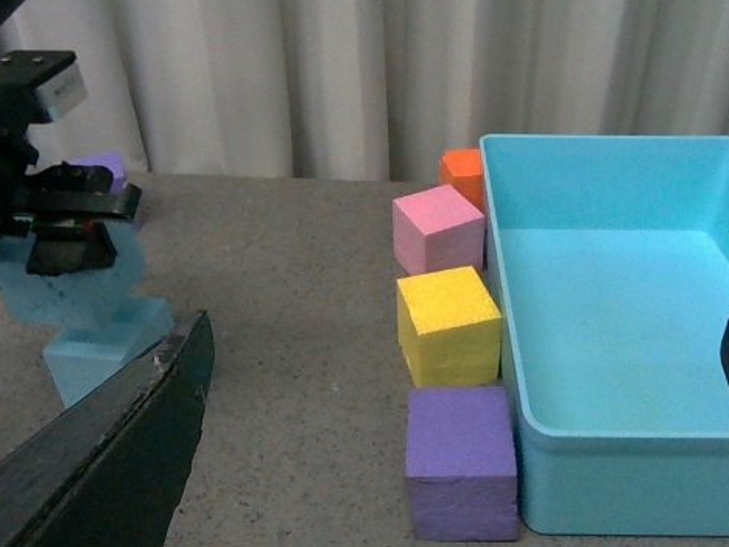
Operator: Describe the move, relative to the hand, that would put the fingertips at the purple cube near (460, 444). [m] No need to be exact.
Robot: 0.02 meters to the right, 0.21 meters down and 0.14 meters forward.
